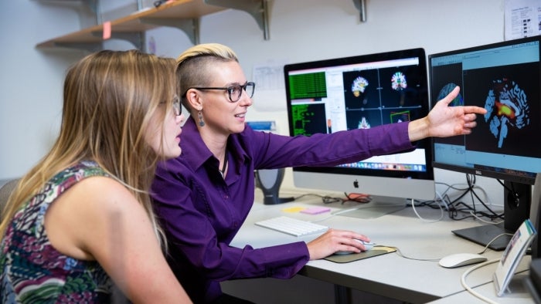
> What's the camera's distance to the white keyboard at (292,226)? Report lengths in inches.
111.5 in
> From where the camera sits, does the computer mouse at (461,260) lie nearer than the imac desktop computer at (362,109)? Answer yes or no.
yes
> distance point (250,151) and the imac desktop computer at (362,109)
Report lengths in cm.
42.3 cm
